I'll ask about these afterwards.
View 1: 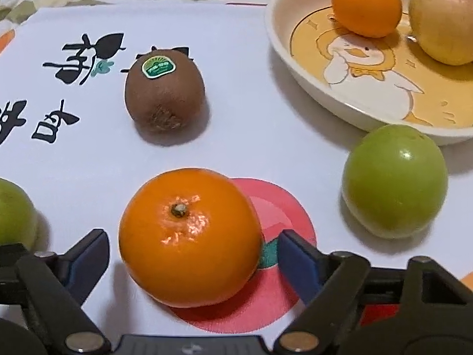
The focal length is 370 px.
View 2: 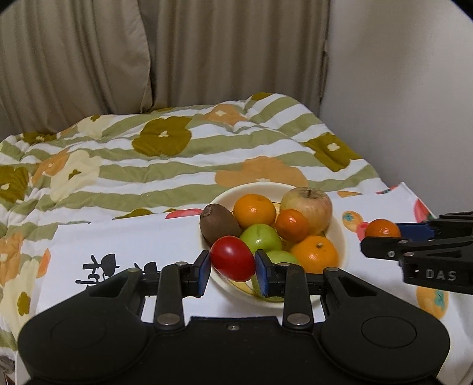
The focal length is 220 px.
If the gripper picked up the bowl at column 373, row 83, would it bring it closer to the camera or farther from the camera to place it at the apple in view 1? Closer.
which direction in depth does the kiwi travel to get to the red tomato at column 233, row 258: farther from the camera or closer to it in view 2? Closer.
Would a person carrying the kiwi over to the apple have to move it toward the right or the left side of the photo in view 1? Right.
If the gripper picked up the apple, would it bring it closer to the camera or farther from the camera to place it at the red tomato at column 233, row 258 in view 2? Closer.
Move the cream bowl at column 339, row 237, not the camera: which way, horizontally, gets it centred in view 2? Left.
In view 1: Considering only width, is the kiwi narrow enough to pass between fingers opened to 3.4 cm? No.
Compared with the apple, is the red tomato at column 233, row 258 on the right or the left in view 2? Left.
